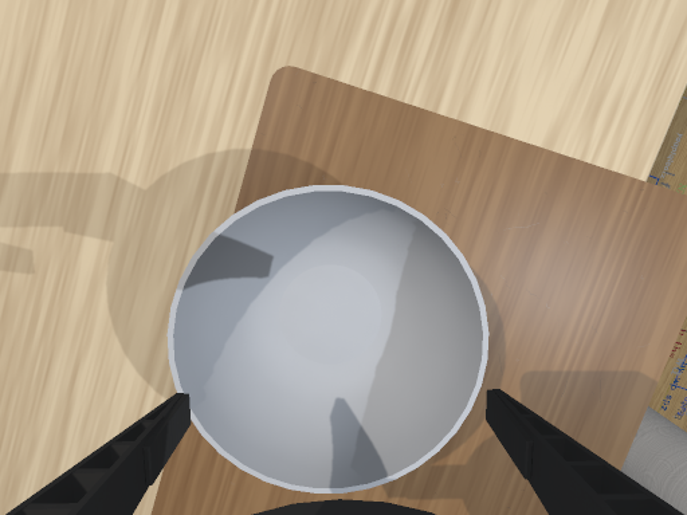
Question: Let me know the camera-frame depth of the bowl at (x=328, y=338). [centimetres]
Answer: ~29.4 cm.

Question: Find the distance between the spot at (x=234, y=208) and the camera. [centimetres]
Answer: ~28.6 cm.

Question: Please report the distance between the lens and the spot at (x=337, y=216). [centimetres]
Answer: ~26.1 cm.

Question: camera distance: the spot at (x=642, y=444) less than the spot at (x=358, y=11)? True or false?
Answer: False.

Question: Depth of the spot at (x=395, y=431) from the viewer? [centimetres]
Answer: ~26.7 cm.

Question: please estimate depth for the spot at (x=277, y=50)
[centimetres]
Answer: ~27.2 cm.

